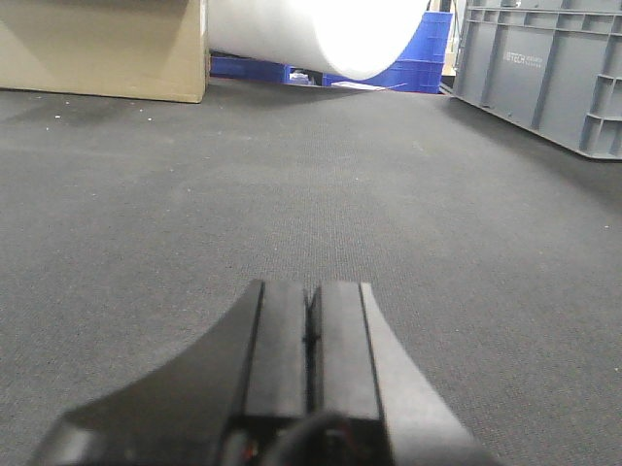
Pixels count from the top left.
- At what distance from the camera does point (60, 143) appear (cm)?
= 68.1
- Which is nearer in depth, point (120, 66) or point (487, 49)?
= point (120, 66)
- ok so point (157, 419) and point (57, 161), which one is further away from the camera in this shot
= point (57, 161)
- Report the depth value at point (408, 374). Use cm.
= 7.9
